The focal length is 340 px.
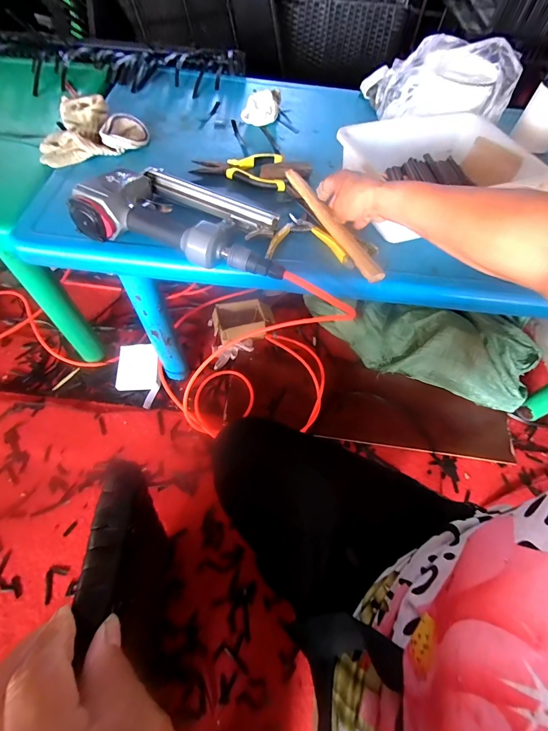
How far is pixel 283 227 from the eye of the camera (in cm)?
50.6

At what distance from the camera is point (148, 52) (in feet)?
2.37

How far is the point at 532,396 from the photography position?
0.88 meters

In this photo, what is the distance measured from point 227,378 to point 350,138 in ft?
1.99

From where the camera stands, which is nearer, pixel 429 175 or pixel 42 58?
pixel 429 175

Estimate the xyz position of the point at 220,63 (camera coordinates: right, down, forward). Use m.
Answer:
(-0.116, -0.650, 0.730)

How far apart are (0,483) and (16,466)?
42mm

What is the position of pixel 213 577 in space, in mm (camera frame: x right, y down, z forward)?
(-126, 442, 709)

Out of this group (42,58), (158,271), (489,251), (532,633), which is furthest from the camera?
(42,58)

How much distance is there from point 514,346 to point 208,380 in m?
0.80

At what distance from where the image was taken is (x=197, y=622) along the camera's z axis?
0.67 m

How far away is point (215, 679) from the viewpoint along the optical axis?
2.074ft

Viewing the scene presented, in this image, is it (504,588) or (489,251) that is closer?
(504,588)

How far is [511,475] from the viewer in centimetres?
84.5

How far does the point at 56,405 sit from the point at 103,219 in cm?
61.0

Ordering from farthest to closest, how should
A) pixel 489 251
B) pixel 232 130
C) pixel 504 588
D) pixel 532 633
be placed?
1. pixel 232 130
2. pixel 489 251
3. pixel 504 588
4. pixel 532 633

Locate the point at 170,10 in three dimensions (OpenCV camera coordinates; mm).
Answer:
(-392, -1351, 1292)

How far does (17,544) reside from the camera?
0.72 metres

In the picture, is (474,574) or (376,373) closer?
(474,574)

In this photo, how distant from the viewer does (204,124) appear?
0.65 m

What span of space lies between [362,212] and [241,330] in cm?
54.7

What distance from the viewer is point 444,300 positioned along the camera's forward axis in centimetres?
47.9

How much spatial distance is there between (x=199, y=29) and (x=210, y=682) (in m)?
2.13
